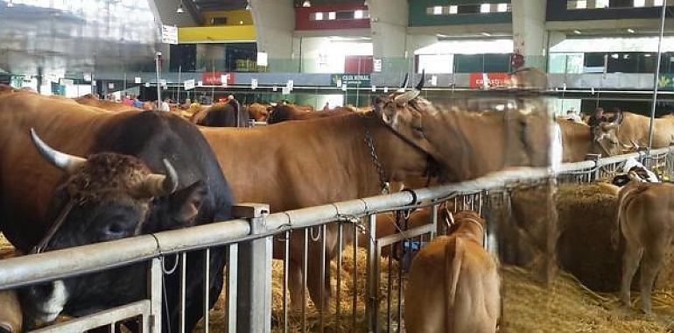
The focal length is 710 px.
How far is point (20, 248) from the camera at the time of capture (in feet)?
15.2

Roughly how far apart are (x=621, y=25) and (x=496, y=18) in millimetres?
9739

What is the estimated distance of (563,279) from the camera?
182cm

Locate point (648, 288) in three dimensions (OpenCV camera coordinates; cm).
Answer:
(240, 94, 546)

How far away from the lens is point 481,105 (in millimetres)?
1565

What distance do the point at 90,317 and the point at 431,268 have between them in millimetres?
1642

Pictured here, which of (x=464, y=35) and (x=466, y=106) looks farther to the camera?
(x=464, y=35)

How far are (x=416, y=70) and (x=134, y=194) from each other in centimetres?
2530

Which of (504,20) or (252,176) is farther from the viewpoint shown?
(504,20)

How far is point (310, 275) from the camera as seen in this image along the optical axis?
4.79m

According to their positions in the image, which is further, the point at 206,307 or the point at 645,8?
the point at 645,8

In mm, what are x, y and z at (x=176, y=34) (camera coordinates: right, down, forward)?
(-2869, -2353, 12656)

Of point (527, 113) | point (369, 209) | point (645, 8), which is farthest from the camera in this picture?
point (645, 8)

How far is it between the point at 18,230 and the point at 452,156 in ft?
9.25

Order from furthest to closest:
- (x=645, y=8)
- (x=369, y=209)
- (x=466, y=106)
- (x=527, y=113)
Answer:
(x=645, y=8), (x=369, y=209), (x=466, y=106), (x=527, y=113)

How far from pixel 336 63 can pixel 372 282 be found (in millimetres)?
33636

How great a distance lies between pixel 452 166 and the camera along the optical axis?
14.1 ft

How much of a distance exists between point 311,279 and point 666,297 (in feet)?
9.67

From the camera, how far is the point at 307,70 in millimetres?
33656

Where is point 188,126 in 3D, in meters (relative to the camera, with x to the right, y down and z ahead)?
(-0.80, -0.22, 3.84)

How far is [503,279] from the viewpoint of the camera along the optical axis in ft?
4.96

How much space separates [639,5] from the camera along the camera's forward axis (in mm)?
22016

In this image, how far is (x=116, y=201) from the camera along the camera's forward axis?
9.04 ft
